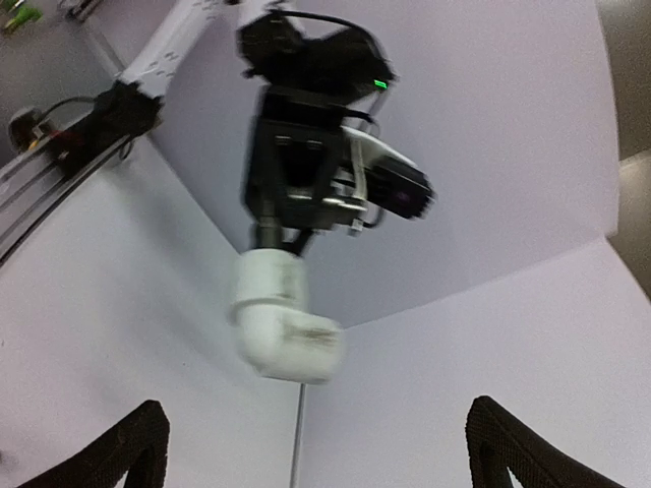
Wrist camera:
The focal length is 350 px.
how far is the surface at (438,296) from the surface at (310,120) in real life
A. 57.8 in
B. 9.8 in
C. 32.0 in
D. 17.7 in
C. 32.0 in
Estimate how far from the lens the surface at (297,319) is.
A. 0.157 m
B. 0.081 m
A. 0.157 m
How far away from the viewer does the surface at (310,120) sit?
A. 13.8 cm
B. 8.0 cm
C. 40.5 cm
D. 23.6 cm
D. 23.6 cm
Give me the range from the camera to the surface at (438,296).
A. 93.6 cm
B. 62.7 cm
A. 93.6 cm
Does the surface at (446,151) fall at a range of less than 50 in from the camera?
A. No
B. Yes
B. Yes
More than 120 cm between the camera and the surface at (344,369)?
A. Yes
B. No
B. No
